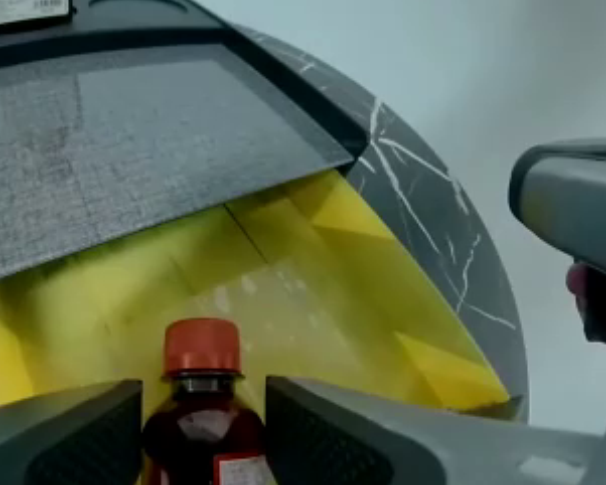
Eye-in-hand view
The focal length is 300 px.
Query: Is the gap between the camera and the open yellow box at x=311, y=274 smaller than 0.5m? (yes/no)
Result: yes
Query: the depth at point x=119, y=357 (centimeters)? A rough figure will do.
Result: approx. 12cm
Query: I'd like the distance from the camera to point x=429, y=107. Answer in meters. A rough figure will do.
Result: approx. 0.47m
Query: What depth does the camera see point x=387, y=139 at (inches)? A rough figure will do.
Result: approx. 14in
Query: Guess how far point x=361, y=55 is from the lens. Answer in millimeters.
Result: approx. 463mm
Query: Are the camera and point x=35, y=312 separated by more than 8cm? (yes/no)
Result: yes
